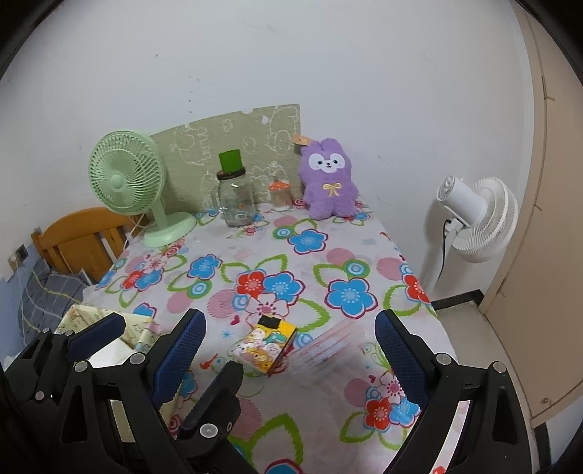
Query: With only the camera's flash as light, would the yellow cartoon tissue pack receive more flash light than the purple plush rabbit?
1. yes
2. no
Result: 1
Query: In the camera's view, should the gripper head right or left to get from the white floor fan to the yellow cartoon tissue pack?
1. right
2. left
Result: 2
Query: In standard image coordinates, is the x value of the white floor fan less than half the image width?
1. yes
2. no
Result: 2
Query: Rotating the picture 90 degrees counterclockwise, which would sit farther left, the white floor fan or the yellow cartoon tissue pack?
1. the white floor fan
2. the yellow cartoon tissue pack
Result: 1
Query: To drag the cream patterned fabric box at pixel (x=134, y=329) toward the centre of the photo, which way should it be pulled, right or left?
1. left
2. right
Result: 2
